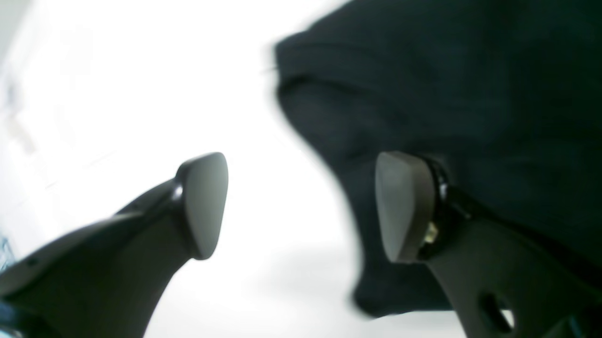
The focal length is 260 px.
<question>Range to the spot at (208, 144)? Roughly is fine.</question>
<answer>Around 269 millimetres.</answer>
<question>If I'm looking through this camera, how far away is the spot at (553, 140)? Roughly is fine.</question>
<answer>Around 157 millimetres.</answer>
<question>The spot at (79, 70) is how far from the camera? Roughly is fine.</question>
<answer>That's 354 millimetres.</answer>
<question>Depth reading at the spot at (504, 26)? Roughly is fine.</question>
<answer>Looks like 157 millimetres.</answer>
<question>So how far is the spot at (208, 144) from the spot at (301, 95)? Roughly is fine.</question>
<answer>They're about 118 millimetres apart.</answer>
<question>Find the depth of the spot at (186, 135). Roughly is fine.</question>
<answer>Its depth is about 283 millimetres.</answer>
